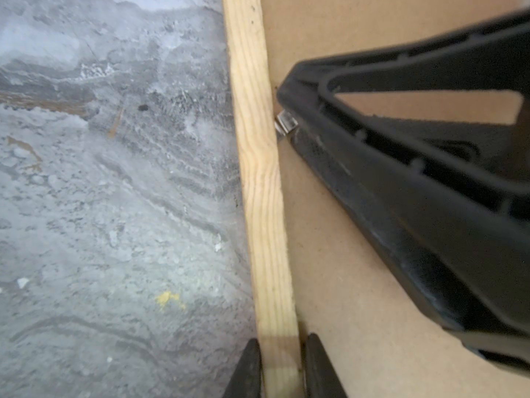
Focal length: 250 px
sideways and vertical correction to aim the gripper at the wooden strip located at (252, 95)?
0.011 metres left, then 0.081 metres up.
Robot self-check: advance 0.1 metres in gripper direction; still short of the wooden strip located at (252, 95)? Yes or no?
No.
